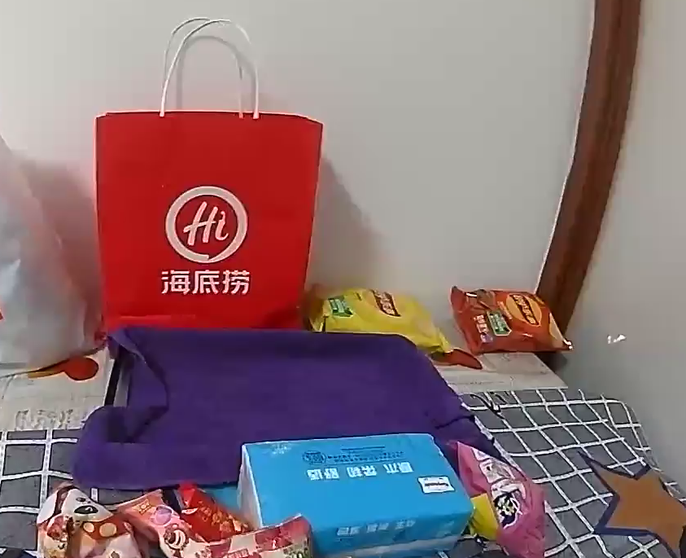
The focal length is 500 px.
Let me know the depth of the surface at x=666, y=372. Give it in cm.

~61.9 centimetres

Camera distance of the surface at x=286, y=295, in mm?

~566 millimetres

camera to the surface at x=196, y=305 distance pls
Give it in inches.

~21.2 inches

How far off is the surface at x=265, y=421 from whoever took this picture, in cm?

~45.4 centimetres

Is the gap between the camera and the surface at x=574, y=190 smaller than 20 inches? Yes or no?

No

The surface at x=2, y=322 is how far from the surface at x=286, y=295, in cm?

~31.1 centimetres

